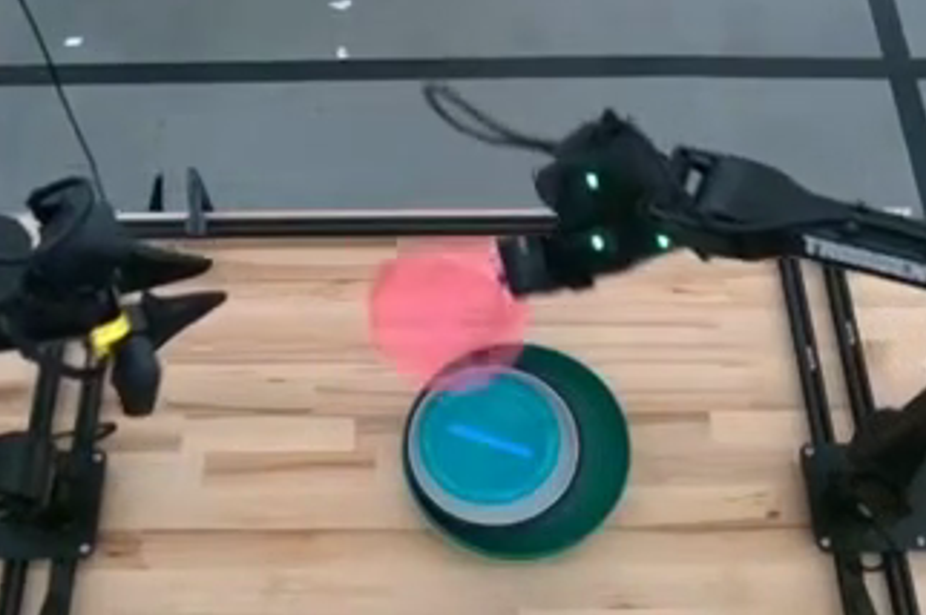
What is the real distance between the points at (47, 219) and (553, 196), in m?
0.419
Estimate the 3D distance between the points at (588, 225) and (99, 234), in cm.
42.2
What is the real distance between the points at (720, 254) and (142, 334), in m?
0.445
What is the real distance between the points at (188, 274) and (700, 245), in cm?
40.1
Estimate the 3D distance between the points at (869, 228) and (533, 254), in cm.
26.7
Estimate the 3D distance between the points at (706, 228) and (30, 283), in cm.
49.4
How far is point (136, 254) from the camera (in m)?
0.669
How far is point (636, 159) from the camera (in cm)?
72.9
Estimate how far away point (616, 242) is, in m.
0.798
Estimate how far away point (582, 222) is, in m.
0.827
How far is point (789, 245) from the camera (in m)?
0.719
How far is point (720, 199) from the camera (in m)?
0.710
